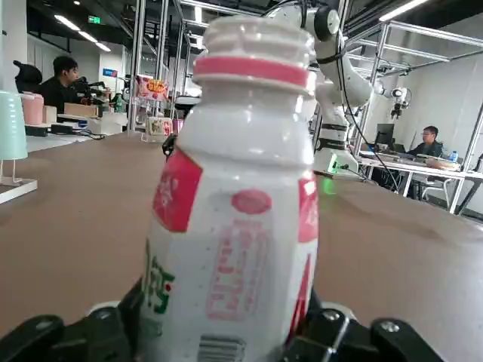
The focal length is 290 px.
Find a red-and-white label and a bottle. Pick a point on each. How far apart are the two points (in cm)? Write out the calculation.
Red-and-white label: at (175, 194), depth ≈ 8.8 cm
Bottle: at (234, 234), depth ≈ 8.5 cm
Gap in the image plane ≈ 2.1 cm
Depth gap = 8.8 − 8.5 = 0.3 cm
Distance = √(gap in the image plane² + depth gap²) = √(2.1² + 0.3²) = 2.1 cm
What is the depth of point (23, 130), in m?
0.385
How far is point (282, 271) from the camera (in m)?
0.090
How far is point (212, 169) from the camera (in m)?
0.086
